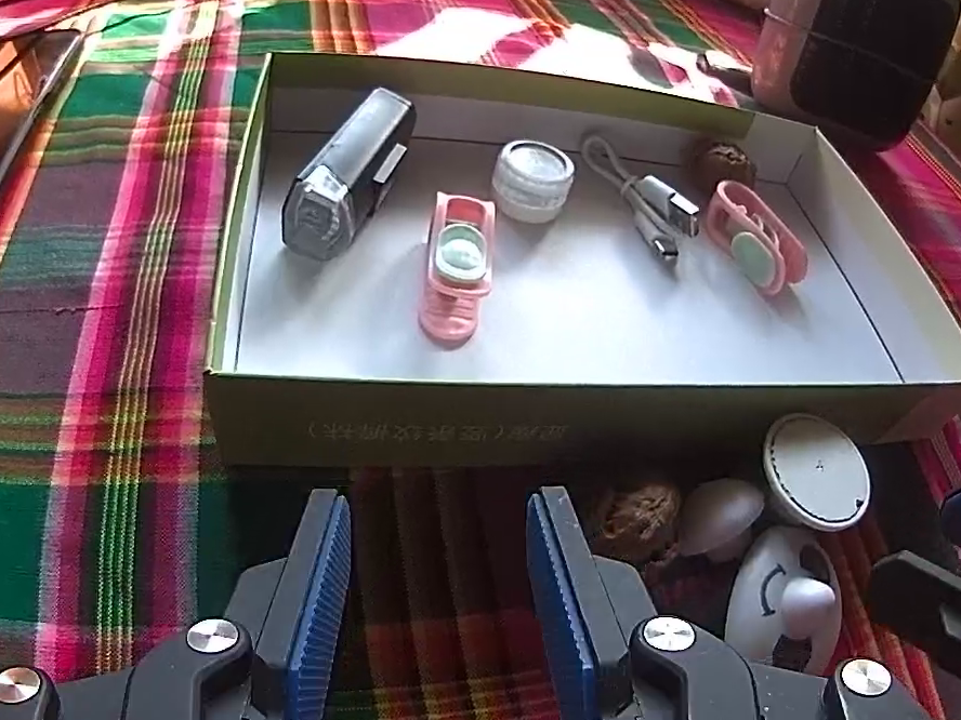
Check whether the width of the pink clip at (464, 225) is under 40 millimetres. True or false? true
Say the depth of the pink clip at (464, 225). 197 millimetres
